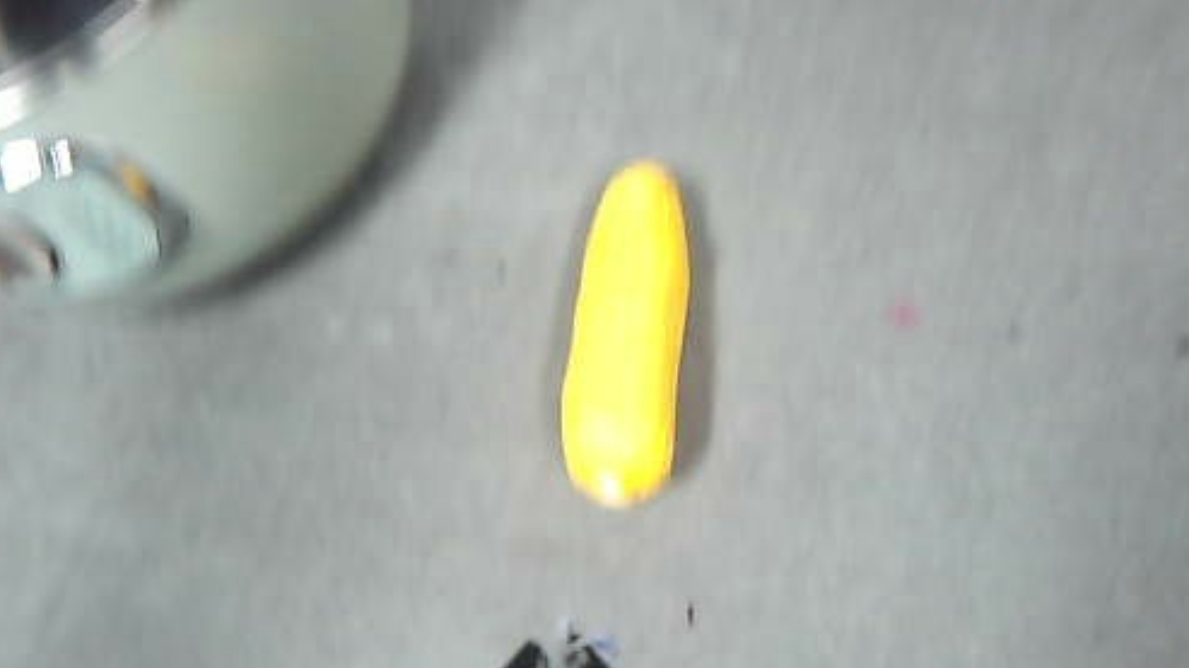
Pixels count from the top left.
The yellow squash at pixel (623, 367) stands 35 mm high.
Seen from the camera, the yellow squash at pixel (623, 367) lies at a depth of 374 mm.
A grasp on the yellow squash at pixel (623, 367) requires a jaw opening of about 39 mm.
